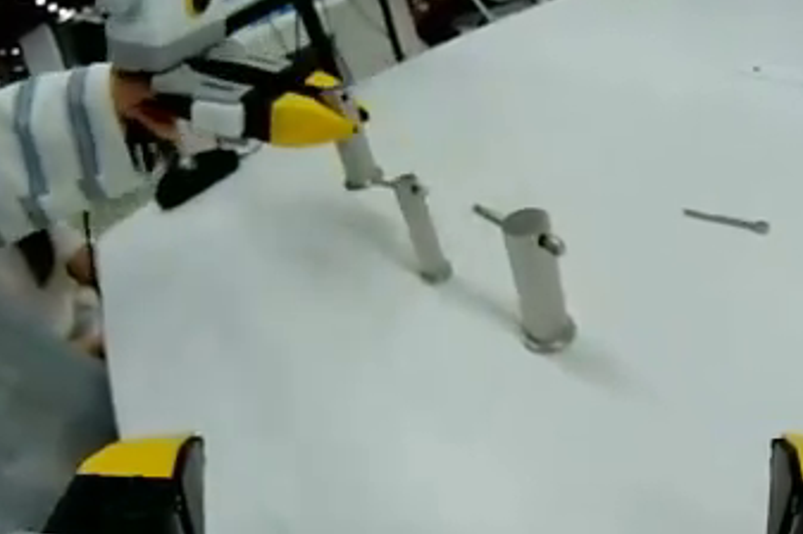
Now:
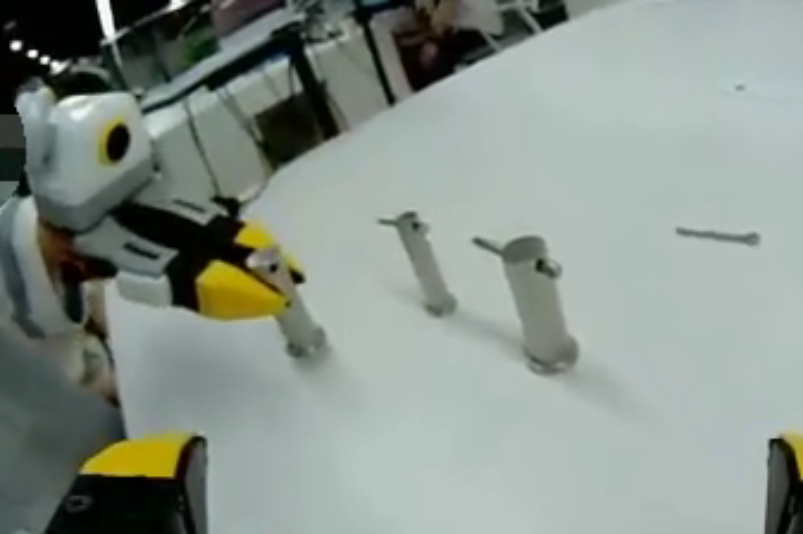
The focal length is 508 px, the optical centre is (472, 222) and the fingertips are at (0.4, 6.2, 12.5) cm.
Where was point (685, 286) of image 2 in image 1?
[690, 270]
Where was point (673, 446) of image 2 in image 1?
[670, 435]
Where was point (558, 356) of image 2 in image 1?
[555, 335]
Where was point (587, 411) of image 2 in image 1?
[584, 392]
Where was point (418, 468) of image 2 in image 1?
[404, 444]
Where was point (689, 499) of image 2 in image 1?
[685, 490]
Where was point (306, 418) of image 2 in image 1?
[293, 383]
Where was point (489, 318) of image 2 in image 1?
[485, 290]
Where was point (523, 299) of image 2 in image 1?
[522, 273]
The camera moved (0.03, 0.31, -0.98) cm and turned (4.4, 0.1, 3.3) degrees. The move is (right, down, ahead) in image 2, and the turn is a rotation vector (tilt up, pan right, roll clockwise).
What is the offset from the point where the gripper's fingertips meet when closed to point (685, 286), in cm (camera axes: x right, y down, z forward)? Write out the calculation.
Same point in image 1: (690, 270)
Lens distortion: too large to triangulate
Estimated depth ≈ 24.8 cm
Right of the camera ≈ 11.2 cm
Down from the camera ≈ 3.4 cm
Offset = (right, down, depth) − fingertips = (11.2, 3.4, 24.8) − (0.4, 6.2, 12.5) = (10.8, -2.8, 12.3) cm
If I closed now, would that point be between the fingertips? no
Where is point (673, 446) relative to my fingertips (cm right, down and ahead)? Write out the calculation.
Same point in image 1: (670, 435)
Lens distortion: too large to triangulate
Estimated depth ≈ 17.4 cm
Right of the camera ≈ 7.9 cm
Down from the camera ≈ 8.8 cm
Offset = (right, down, depth) − fingertips = (7.9, 8.8, 17.4) − (0.4, 6.2, 12.5) = (7.5, 2.6, 4.9) cm
If I closed now, would that point be between the fingertips? no
